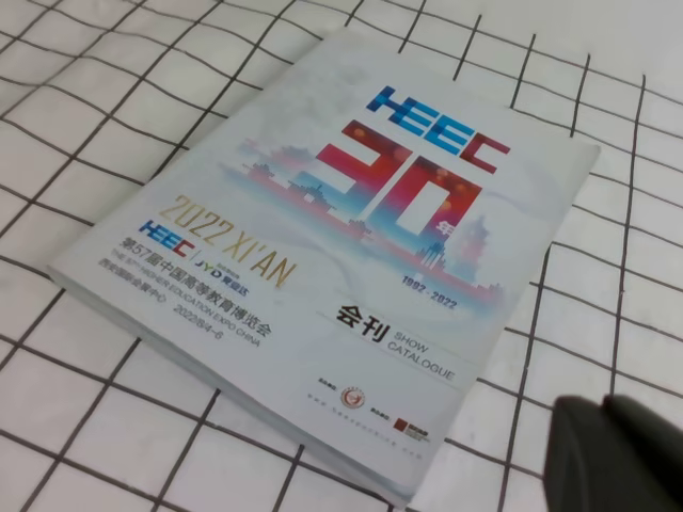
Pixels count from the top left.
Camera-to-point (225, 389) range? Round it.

12 inches

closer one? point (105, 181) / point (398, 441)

Point (398, 441)

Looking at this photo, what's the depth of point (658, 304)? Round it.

16 inches

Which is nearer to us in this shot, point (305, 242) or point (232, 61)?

Point (305, 242)

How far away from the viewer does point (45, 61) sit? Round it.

17 inches

